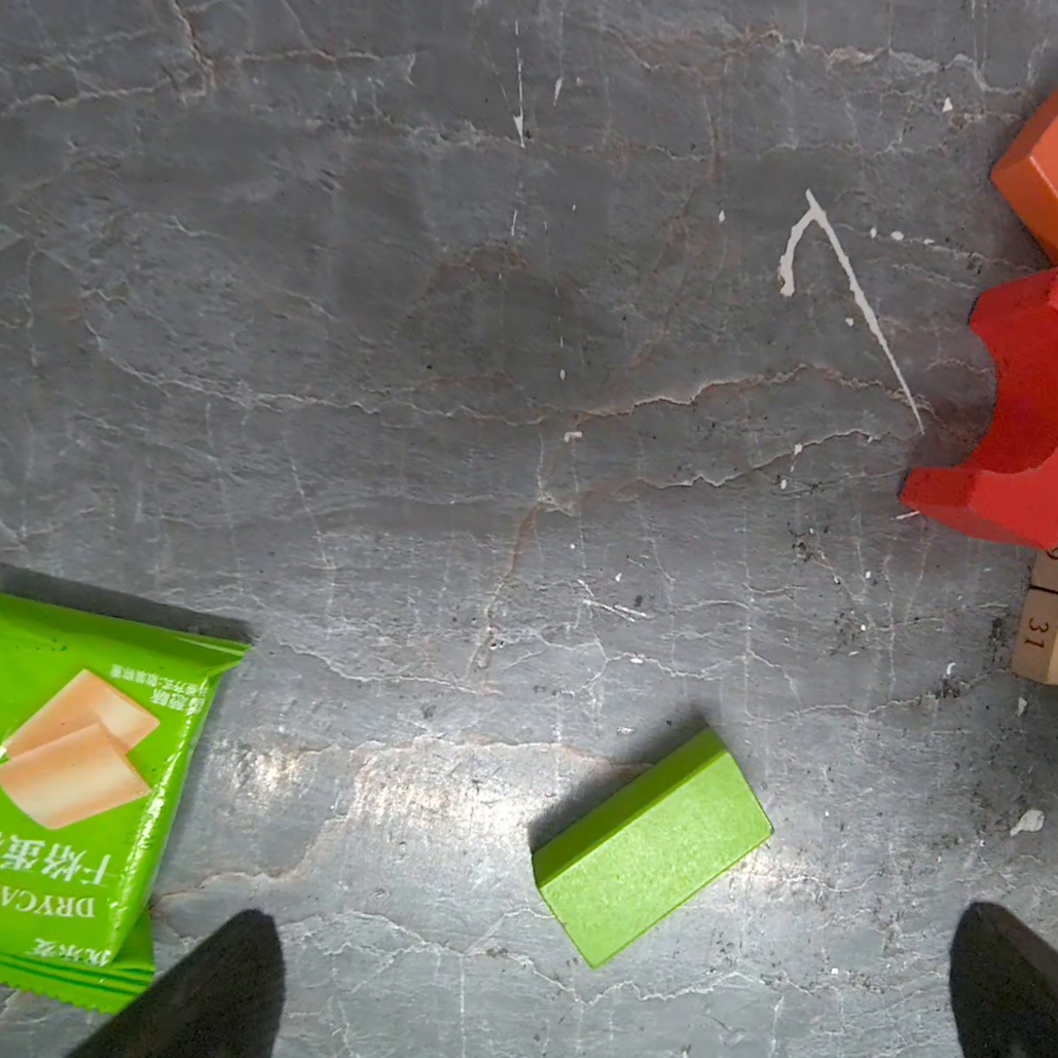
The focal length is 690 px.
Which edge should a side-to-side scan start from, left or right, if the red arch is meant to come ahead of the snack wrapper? right
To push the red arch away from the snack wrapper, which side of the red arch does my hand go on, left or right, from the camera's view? left
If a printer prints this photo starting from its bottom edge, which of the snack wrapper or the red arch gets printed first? the snack wrapper
